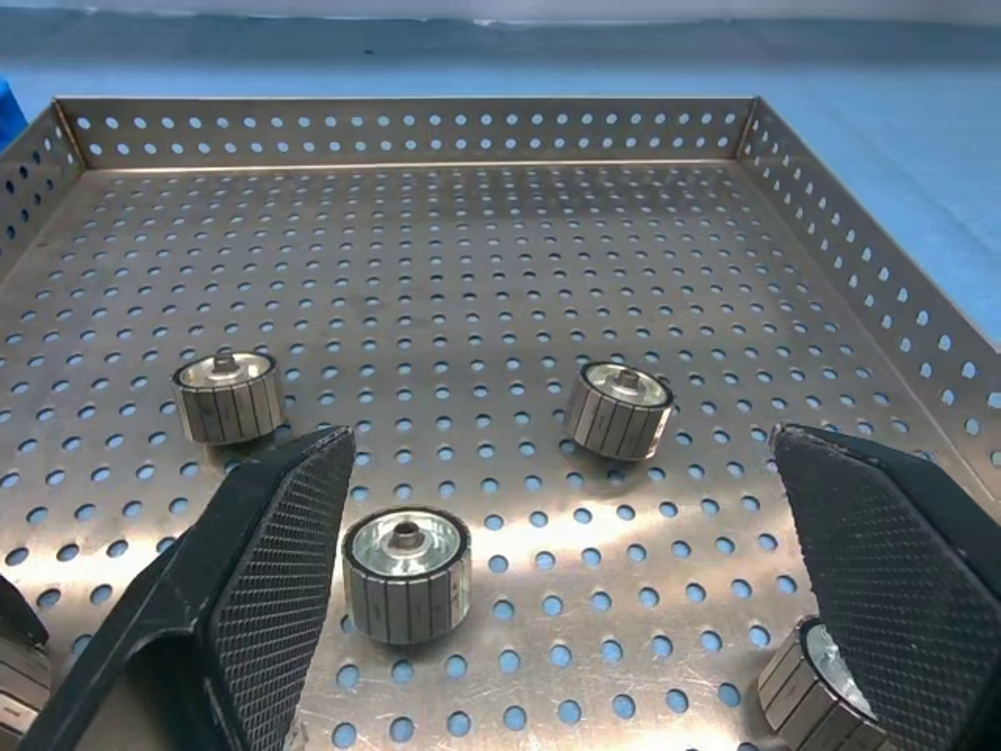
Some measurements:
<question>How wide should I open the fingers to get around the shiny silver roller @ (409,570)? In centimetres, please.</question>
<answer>3.3 centimetres</answer>
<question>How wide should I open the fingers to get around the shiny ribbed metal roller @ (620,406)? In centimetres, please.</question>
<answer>3.3 centimetres</answer>
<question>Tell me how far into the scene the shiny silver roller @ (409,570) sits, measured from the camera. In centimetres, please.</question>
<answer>16.4 centimetres</answer>
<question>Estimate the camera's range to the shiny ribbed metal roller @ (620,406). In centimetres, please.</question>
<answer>20.5 centimetres</answer>
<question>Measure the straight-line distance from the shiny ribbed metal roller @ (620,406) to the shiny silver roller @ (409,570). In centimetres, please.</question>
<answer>8.6 centimetres</answer>
